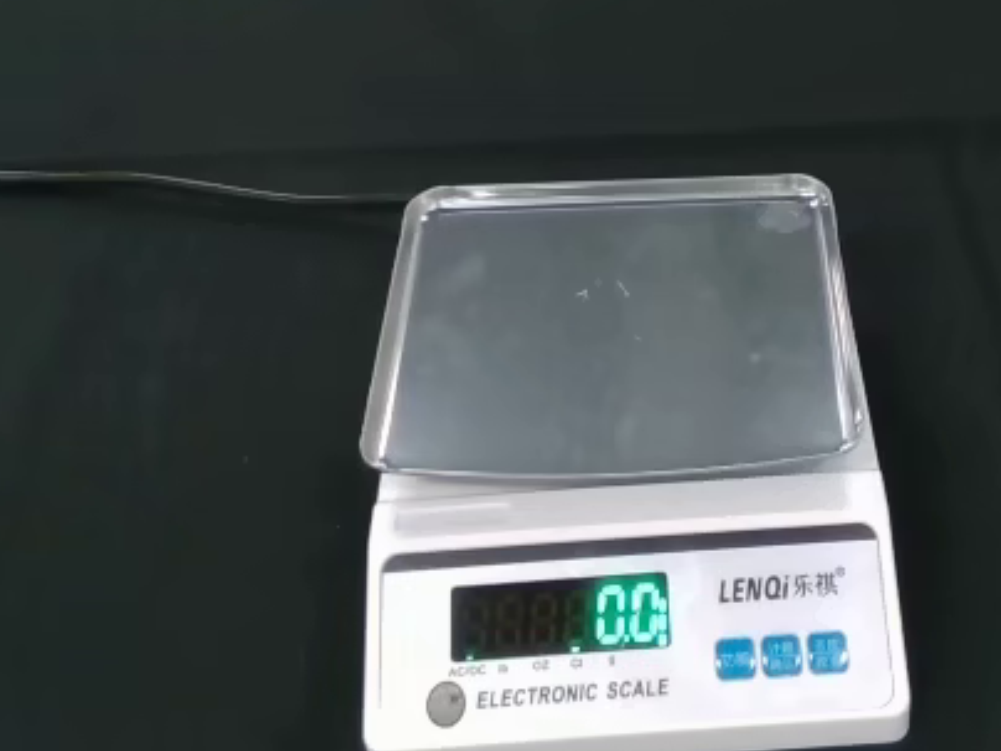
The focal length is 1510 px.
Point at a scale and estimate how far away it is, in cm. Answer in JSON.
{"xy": [630, 534], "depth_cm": 54.4}
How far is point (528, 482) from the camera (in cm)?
55.2
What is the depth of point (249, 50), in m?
0.863
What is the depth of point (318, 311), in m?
0.705
